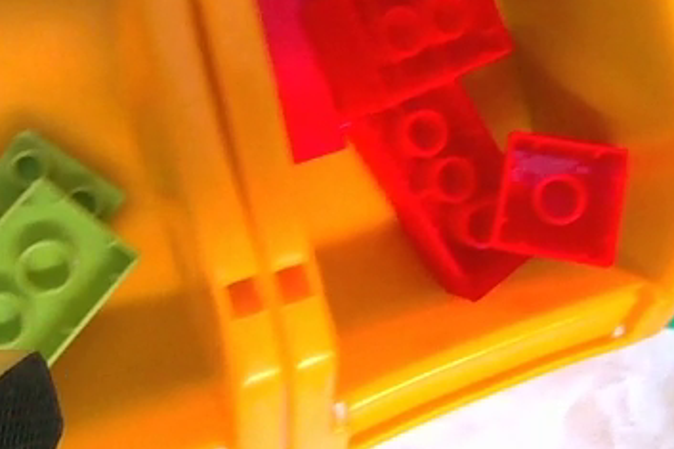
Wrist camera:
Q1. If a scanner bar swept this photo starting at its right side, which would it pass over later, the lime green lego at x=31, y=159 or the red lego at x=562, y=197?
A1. The lime green lego

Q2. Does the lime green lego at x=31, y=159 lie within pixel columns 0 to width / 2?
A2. Yes

